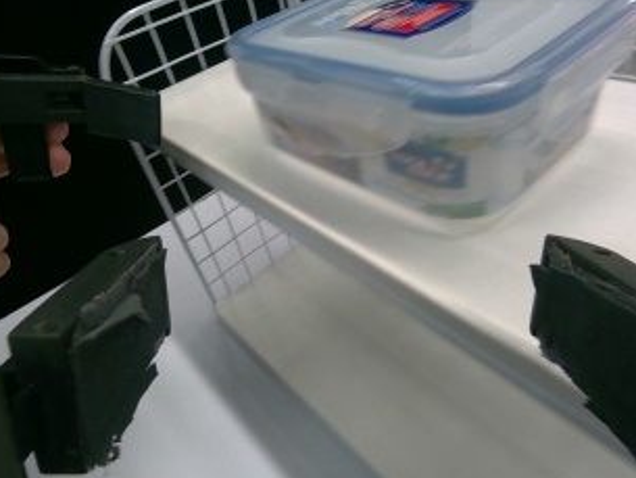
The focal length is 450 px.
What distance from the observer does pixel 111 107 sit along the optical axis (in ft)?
0.667

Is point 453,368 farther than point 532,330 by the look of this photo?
Yes

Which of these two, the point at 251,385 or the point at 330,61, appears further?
the point at 251,385

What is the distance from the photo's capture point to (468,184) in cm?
13.0

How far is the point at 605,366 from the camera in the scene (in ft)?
0.240

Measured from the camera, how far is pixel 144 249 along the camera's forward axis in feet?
0.291

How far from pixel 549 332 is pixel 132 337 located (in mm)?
77

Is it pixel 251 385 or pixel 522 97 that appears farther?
pixel 251 385

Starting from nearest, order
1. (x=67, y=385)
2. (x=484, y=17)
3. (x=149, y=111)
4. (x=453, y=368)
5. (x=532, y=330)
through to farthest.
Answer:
(x=67, y=385), (x=532, y=330), (x=484, y=17), (x=149, y=111), (x=453, y=368)

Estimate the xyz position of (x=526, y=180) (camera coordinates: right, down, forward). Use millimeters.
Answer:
(67, -19, 145)

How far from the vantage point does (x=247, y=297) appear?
1.320 feet

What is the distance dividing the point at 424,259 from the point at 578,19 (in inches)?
3.26

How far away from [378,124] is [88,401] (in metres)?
0.103

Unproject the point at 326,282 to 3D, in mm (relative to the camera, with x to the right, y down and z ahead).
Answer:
(7, 38, 396)

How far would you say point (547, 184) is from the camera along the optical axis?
0.506ft

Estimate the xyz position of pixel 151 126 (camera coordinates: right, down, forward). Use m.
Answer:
(-0.076, -0.051, 0.205)

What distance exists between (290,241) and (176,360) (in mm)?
161

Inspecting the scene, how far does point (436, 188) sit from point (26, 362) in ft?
0.367

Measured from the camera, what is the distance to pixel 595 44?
13.0 centimetres

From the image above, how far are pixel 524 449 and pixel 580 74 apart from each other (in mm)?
222

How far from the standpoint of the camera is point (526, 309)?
0.119 meters

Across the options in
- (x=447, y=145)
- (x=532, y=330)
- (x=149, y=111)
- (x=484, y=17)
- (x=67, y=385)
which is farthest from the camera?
(x=149, y=111)

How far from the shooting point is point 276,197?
0.577ft
